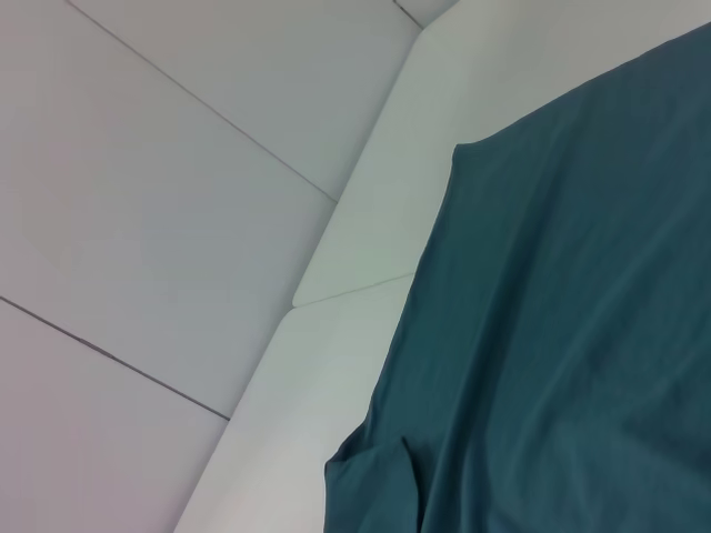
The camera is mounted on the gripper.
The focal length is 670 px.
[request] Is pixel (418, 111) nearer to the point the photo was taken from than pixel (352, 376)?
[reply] No.
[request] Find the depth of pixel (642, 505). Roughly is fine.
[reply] I'd say 0.36 meters.
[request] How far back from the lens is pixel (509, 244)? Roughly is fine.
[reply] It's about 0.59 meters away.
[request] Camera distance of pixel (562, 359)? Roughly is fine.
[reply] Close to 0.47 meters.
